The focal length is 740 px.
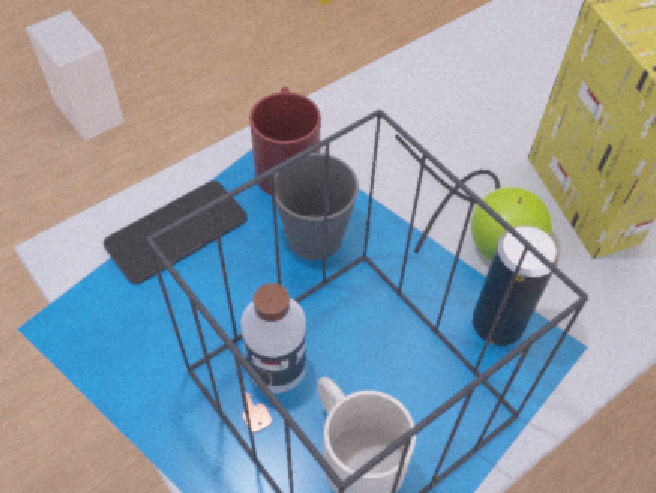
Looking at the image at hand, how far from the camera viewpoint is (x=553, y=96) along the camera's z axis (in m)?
0.79

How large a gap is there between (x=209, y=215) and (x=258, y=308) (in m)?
0.23

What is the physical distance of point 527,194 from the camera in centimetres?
75.2

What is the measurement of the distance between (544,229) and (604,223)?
0.226 ft

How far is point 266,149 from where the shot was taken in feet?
2.55

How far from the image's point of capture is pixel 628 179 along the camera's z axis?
70.1 cm

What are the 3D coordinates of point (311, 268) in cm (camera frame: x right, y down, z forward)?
(-1.7, 2.3, 78.3)

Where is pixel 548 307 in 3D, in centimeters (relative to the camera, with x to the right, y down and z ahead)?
(22.7, 6.2, 76.0)

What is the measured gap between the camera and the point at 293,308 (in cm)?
63.4

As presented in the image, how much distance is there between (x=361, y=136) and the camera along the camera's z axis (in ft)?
2.93

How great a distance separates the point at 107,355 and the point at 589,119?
52.6 centimetres

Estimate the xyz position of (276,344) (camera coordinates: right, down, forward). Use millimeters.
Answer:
(-43, 83, 627)

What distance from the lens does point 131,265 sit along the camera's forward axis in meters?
0.77

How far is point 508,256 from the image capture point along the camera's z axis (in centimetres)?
63.3

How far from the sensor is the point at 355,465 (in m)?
0.66

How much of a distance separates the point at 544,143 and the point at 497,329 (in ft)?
0.80
